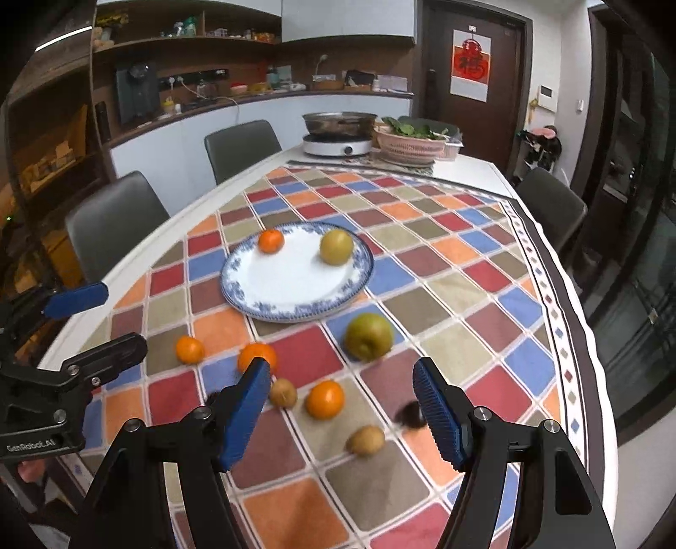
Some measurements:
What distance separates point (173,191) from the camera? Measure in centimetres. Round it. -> 95 cm.
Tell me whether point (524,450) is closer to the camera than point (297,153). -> Yes.
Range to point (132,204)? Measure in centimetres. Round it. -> 65 cm.
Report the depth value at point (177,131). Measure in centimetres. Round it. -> 84 cm.
